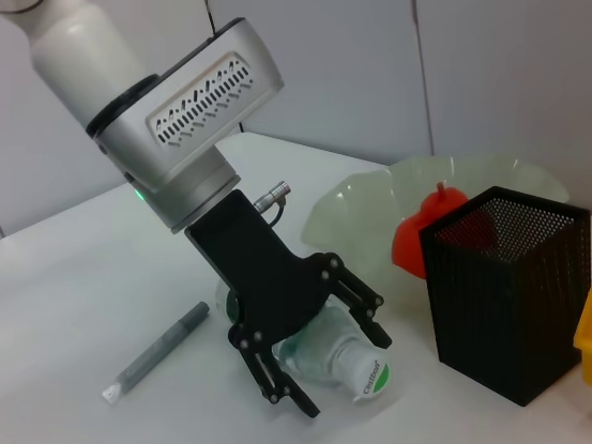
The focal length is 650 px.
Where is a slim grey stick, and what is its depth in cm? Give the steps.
Location: (175, 336)
Edge pixels: (106, 400), (206, 305)
Apparent size = sqrt((206 - 106)^2 + (400 - 305)^2) = 138 px
Real size ≈ 12.4 cm
Depth = focal length * real size / apparent size = 650 * 12.4 / 138 = 58.4 cm
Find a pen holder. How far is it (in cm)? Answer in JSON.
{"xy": [526, 318], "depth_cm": 38.2}
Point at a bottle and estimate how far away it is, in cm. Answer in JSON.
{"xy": [329, 353], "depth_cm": 44.6}
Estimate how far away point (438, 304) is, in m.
0.432
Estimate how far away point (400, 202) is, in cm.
64.1
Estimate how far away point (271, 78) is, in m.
0.360
